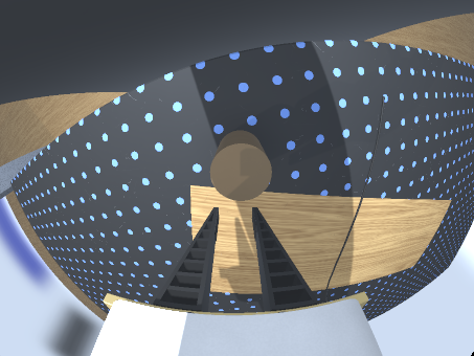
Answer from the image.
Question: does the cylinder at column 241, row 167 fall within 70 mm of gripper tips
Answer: Yes

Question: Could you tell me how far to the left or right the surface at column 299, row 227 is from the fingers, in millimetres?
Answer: For the surface at column 299, row 227: 85 mm to the right.

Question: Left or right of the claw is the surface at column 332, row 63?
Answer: The surface at column 332, row 63? right.

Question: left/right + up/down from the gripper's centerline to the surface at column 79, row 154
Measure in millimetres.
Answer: 216 mm to the left and 38 mm up, then it's aligned.

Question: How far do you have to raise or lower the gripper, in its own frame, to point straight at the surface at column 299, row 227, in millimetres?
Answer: 66 mm down in the tool frame.

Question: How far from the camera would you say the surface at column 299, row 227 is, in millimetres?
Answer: Somewhere near 226 mm.

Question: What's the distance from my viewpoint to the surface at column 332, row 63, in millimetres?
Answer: I'd say 151 mm.

